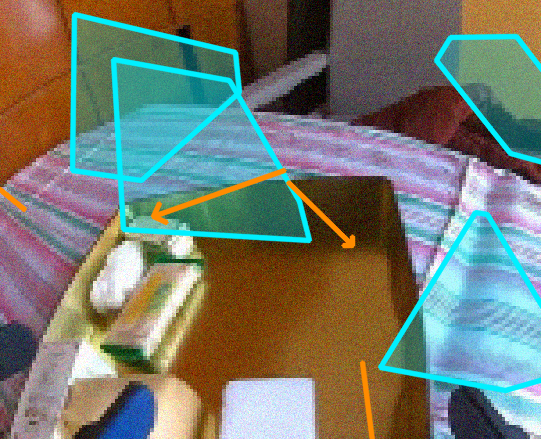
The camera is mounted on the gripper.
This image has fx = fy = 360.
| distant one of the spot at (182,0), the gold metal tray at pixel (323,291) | the spot at (182,0) |
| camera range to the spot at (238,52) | 133.7 centimeters |
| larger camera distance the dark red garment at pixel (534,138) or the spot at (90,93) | the spot at (90,93) |
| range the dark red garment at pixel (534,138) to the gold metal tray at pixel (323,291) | 44.2 centimeters |
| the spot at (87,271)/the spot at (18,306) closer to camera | the spot at (87,271) |
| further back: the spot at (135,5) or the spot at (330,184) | the spot at (135,5) |
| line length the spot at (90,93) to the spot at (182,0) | 47.6 centimeters |
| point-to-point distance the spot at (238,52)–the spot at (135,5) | 51.6 centimeters |
